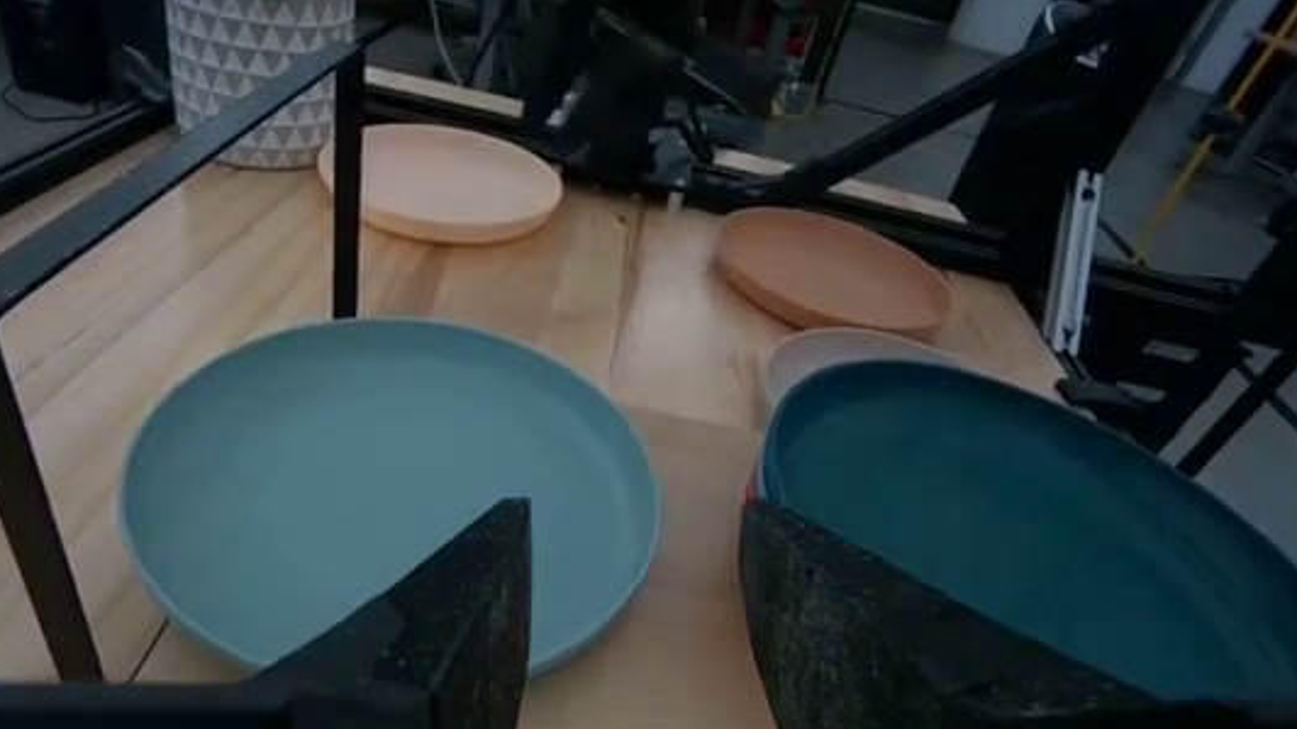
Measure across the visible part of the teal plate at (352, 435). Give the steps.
True span ~ 17.7 cm
Edges: (123, 490), (657, 499)
Apparent span = sqrt((657 - 123)**2 + (499 - 490)**2) = 534 px
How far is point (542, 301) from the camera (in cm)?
51.4
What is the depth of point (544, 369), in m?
0.34
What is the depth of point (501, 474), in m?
0.31
